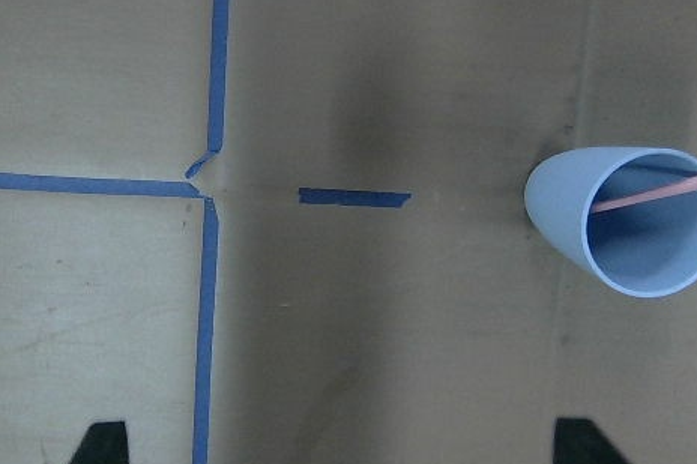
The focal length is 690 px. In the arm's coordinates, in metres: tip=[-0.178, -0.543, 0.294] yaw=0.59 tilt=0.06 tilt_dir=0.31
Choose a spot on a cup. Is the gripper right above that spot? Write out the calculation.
Cup: pixel (652, 248)
Going straight down, the gripper lands at: (283, 209)
Offset right in the picture ≈ 0.212 m
Offset up in the picture ≈ -0.017 m
Picture right, in the arm's axes = (cos(yaw), sin(yaw)) = (cos(0.59), sin(0.59)) = (0.831, 0.556)
Picture up, in the arm's axes = (-sin(yaw), cos(yaw)) = (-0.556, 0.831)
Move = offset right × picture right + offset up × picture up = 0.212 × (0.831, 0.556) + (-0.017) × (-0.556, 0.831) = (0.186, 0.104) m
Goal = tip + move = (-0.178, -0.543) + (0.186, 0.104) = (0.008, -0.439) m
Length of the move = √(0.186² + 0.104²) = 0.213 m
Lined up (within 0.02 m)? 0.213 ≥ 0.02, so no
